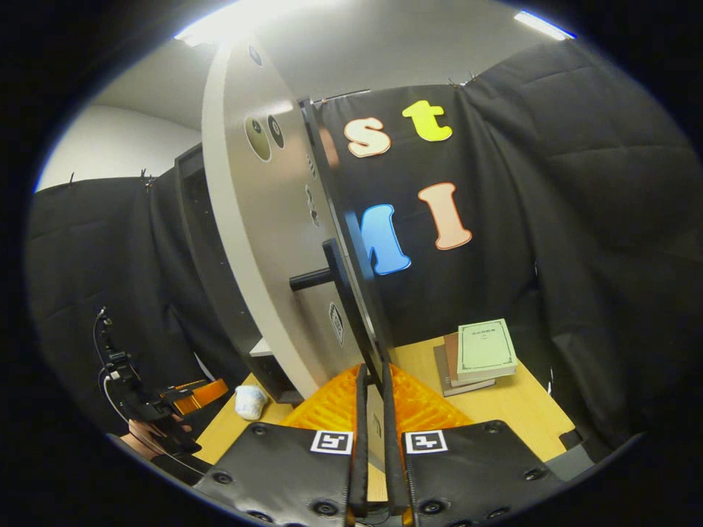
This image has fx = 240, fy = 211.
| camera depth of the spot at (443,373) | 271 mm. |
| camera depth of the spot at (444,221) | 382 mm. |
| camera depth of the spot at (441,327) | 406 mm. |
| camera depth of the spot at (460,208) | 376 mm. |
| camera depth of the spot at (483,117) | 314 mm. |
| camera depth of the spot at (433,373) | 290 mm. |
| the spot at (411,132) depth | 368 mm. |
